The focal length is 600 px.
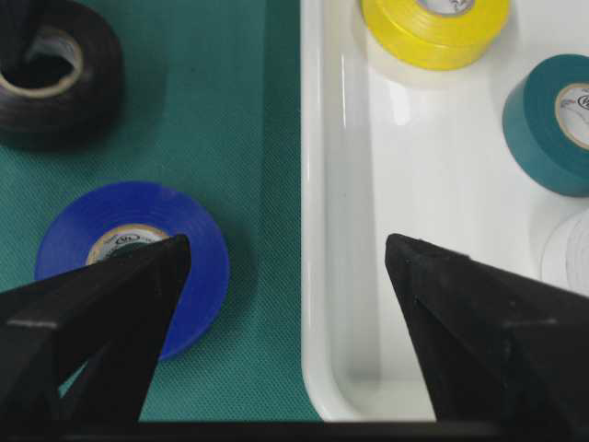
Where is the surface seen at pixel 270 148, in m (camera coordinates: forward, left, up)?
(0.283, 0.010, 0.038)

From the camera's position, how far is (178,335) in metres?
0.23

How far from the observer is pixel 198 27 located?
297 millimetres

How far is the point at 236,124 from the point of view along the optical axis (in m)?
0.28

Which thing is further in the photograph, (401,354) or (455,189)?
(455,189)

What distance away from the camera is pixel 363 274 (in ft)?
0.88

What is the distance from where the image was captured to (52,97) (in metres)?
0.25

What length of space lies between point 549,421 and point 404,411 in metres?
0.18

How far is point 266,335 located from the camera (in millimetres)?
255

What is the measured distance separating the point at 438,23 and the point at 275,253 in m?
0.14

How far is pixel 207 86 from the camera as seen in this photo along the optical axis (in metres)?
0.29

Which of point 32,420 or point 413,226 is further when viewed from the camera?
point 413,226

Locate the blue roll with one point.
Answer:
(133,250)

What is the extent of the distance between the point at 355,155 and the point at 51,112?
0.14 meters

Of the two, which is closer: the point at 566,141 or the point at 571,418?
the point at 571,418

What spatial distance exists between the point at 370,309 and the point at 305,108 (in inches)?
3.63

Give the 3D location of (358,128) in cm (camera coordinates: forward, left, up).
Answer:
(29.2, -3.3, 4.9)

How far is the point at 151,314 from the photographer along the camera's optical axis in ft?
0.43
